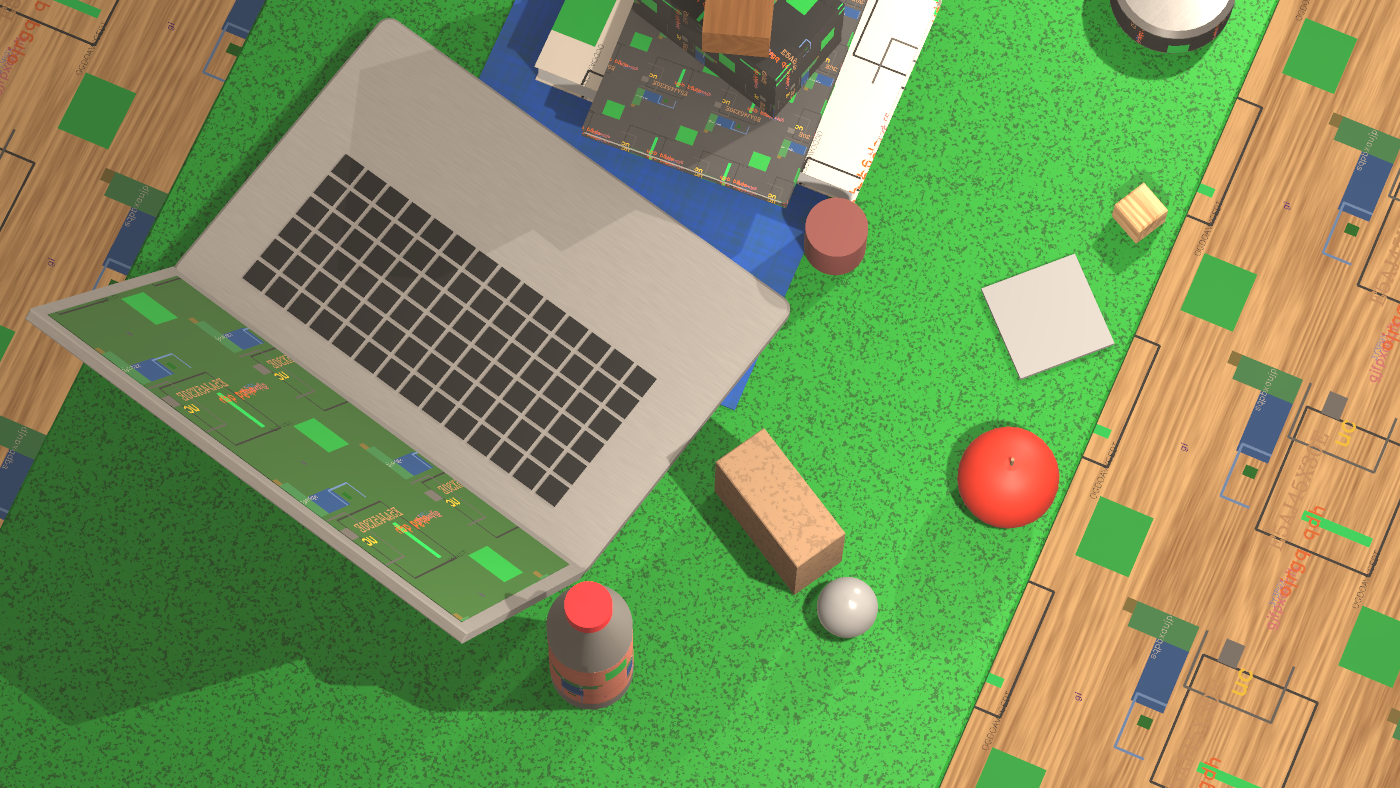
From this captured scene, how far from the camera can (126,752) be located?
3.092 m

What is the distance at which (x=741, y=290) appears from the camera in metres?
3.179

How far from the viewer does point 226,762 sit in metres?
3.090

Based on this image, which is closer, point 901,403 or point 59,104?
point 901,403

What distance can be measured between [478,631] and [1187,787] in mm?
1082

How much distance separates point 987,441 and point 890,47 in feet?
0.965

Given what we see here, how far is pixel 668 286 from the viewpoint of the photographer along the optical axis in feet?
10.430

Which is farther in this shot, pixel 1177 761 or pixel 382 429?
pixel 1177 761

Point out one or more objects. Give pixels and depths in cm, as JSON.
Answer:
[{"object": "ball", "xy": [847, 607], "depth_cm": 308.5}, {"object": "bottle", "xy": [590, 645], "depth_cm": 298.0}]

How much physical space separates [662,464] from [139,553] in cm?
34.9

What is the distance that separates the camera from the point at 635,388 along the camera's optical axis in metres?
3.156

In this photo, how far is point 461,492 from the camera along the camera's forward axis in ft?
10.220

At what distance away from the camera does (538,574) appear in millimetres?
3066

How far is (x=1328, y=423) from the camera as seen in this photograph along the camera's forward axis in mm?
3963

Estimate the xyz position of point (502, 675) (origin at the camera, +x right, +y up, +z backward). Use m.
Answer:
(-0.129, -0.184, -3.109)

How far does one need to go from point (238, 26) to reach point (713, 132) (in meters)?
0.974

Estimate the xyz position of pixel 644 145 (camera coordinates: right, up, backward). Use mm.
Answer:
(-37, 166, -3183)
